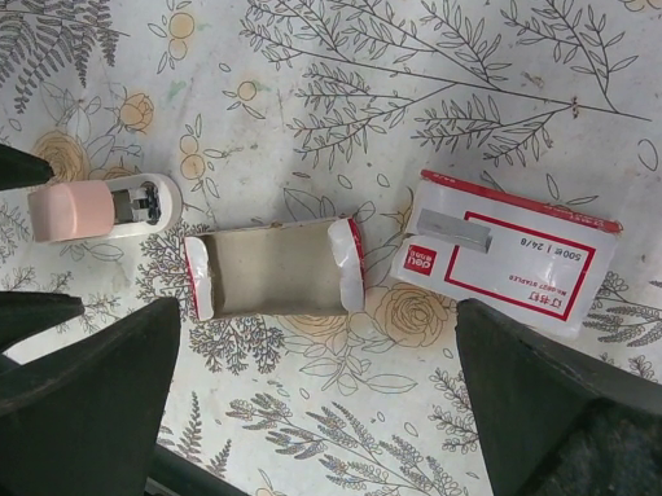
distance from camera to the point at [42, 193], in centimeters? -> It's about 18.9 centimeters away.
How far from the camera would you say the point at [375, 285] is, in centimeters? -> It's roughly 20.5 centimeters from the lens.
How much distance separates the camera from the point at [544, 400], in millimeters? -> Depth: 92 millimeters.
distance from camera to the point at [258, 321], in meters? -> Its depth is about 0.224 meters.
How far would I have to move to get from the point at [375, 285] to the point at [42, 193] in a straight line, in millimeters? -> Just about 134 millimeters.
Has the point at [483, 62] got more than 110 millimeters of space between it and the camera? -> yes
